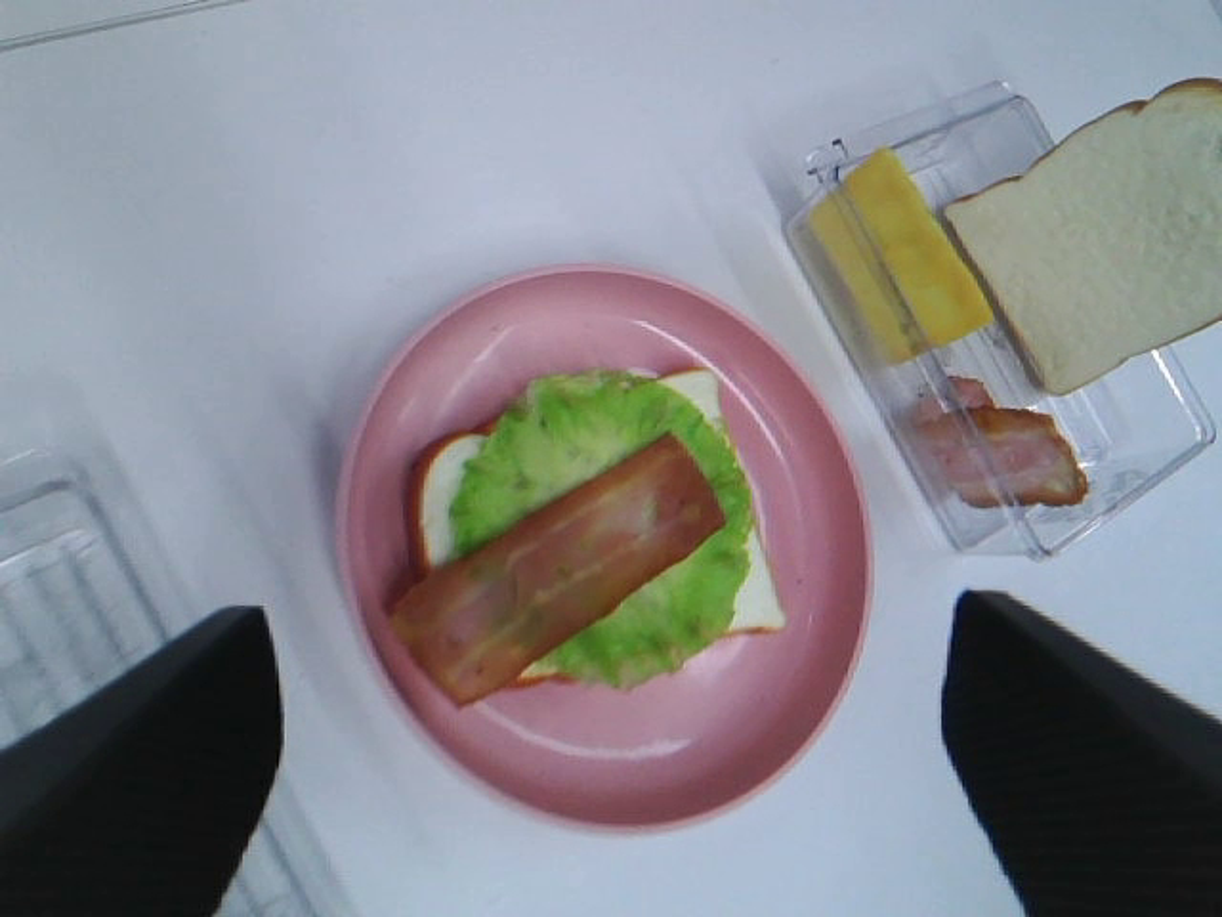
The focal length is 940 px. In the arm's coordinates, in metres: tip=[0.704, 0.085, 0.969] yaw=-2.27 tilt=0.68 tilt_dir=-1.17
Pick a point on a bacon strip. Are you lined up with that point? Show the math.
Bacon strip: at (564, 564)
Going straight down, the gripper lands at: (372, 647)
Error right in the image: about 0.062 m
Error up in the image: about 0.029 m
Image right, in the arm's axes = (cos(yaw), sin(yaw)) = (cos(-2.27), sin(-2.27)) = (-0.644, -0.765)
Image up, in the arm's axes = (-sin(yaw), cos(yaw)) = (0.765, -0.644)
Move = error right * image right + error up * image up = 0.062 * (-0.644, -0.765) + 0.029 * (0.765, -0.644) = (-0.018, -0.066) m
Goal = tip + move = (0.704, 0.085) + (-0.018, -0.066) = (0.686, 0.019) m
Length of the move = sqrt((-0.018)^2 + (-0.066)^2) = 0.068 m
Lined up (within 0.02 m)? 0.068 >= 0.02, so no
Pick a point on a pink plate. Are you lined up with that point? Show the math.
Pink plate: at (575, 784)
Going straight down, the gripper lands at: (372, 647)
Error right in the image: about 0.075 m
Error up in the image: about -0.046 m
Image right, in the arm's axes = (cos(yaw), sin(yaw)) = (cos(-2.27), sin(-2.27)) = (-0.644, -0.765)
Image up, in the arm's axes = (-sin(yaw), cos(yaw)) = (0.765, -0.644)
Move = error right * image right + error up * image up = 0.075 * (-0.644, -0.765) + (-0.046) * (0.765, -0.644) = (-0.083, -0.028) m
Goal = tip + move = (0.704, 0.085) + (-0.083, -0.028) = (0.621, 0.057) m
Length of the move = sqrt((-0.083)^2 + (-0.028)^2) = 0.088 m
Lined up (within 0.02 m)? 0.088 >= 0.02, so no
